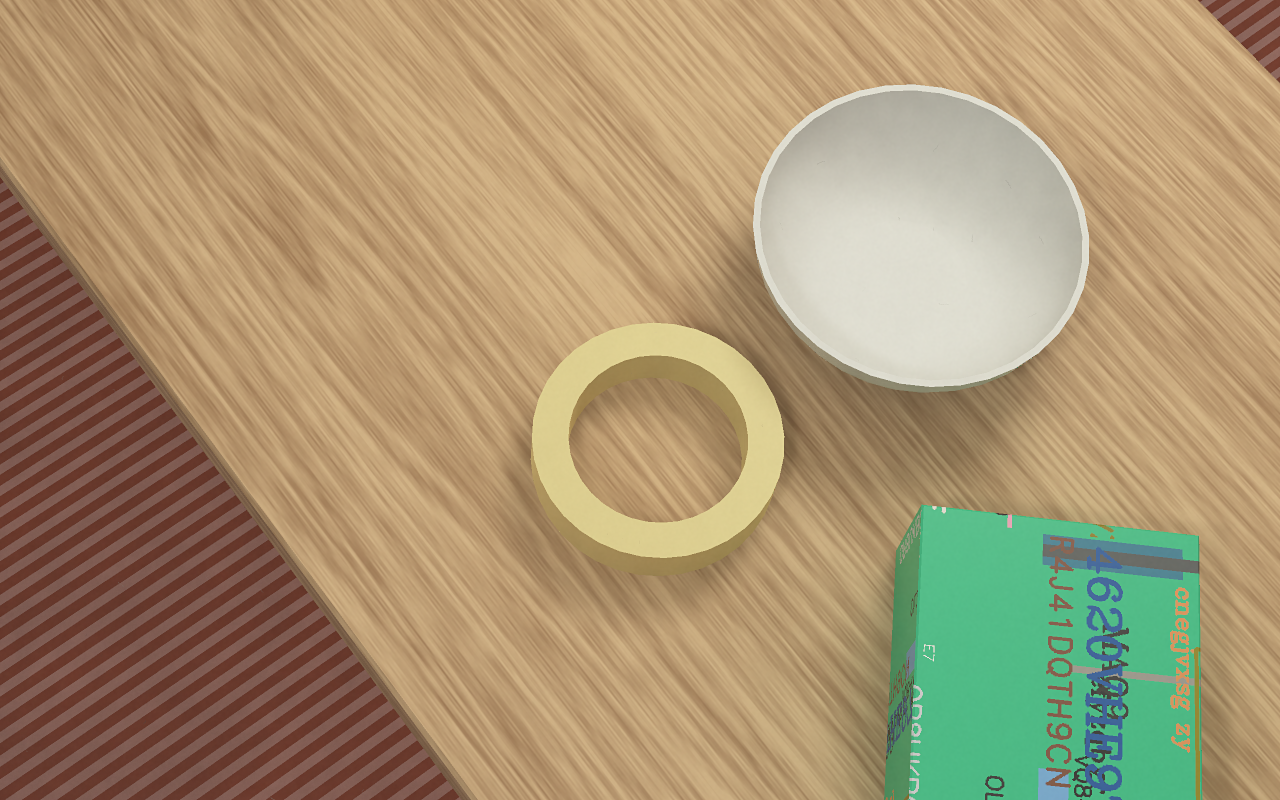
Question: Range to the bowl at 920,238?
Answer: About 37.5 inches.

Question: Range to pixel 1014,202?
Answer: About 37.2 inches.

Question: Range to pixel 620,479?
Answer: About 35.5 inches.

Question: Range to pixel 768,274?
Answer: About 35.1 inches.

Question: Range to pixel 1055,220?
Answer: About 36.6 inches.

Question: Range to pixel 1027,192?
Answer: About 37.0 inches.

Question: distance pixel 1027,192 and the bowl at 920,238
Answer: 2.0 inches or so.

